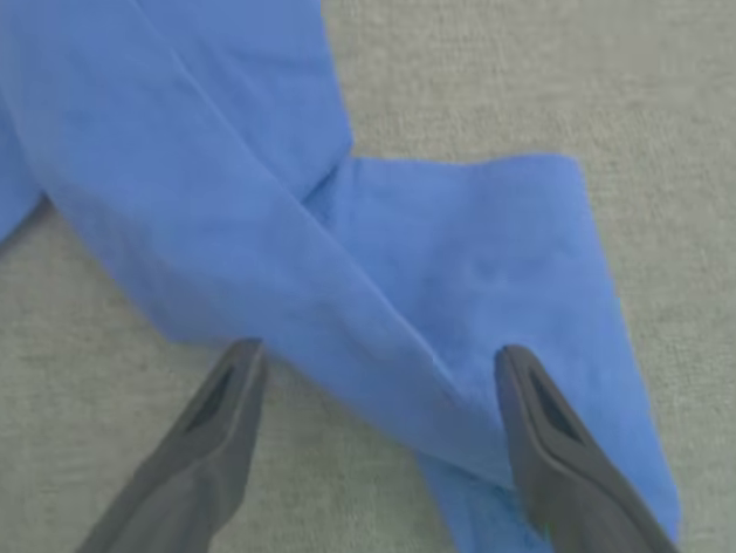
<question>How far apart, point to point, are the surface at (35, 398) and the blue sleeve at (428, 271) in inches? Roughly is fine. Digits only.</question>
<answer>4</answer>
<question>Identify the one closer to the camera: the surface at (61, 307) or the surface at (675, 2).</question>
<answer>surface at (61, 307)</answer>
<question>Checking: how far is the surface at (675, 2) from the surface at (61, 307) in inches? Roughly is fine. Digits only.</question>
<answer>9</answer>
